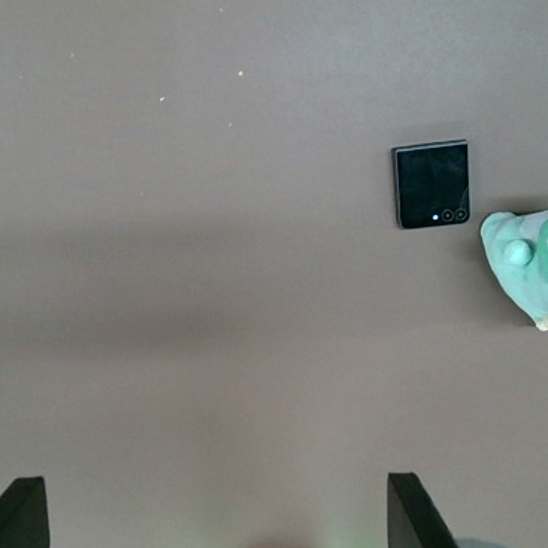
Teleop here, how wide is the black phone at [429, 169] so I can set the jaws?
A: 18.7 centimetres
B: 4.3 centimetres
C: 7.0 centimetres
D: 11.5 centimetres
C
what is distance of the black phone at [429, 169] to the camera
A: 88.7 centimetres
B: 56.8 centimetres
B
